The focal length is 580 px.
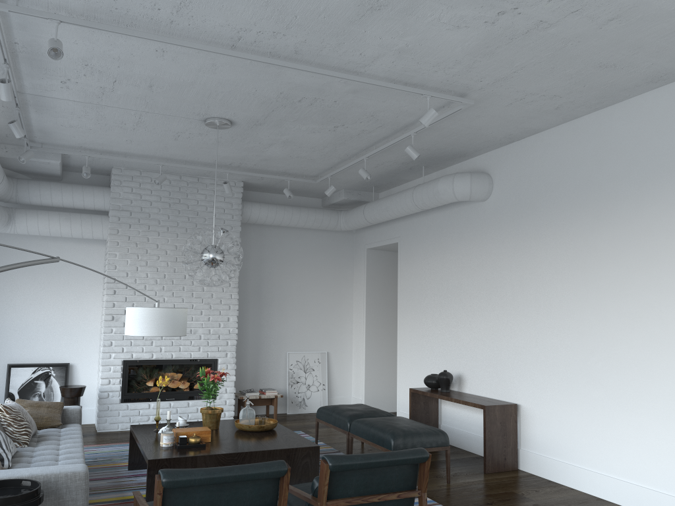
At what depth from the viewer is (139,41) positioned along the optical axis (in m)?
3.90

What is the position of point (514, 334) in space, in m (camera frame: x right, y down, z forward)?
(1.75, 0.81, 5.79)

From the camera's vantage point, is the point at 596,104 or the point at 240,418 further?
the point at 240,418

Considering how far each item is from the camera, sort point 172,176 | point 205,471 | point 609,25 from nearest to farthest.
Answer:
point 205,471 → point 609,25 → point 172,176

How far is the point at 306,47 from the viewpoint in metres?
3.93

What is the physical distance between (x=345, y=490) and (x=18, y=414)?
2811 mm

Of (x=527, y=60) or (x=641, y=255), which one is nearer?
(x=527, y=60)

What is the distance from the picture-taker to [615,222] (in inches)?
188

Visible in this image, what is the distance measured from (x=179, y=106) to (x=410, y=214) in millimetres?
3595

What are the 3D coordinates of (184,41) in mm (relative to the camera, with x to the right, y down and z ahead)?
(-985, -1357, 3756)

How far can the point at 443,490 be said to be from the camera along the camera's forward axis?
4.87 metres

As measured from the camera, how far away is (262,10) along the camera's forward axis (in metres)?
3.46

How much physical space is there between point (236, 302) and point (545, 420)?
4123mm

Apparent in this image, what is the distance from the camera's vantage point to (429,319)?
7171mm

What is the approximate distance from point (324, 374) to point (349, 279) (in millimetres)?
1513

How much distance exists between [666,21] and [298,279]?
6128 millimetres

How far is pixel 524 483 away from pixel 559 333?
1352mm

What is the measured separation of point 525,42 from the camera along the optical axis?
12.5ft

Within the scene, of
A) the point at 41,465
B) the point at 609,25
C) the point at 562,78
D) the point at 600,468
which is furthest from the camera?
the point at 600,468

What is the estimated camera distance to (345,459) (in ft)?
10.1

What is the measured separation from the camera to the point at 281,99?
16.0 feet

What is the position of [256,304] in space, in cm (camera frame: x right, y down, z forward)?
(-117, 75, 847)

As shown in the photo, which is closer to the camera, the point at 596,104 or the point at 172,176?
the point at 596,104
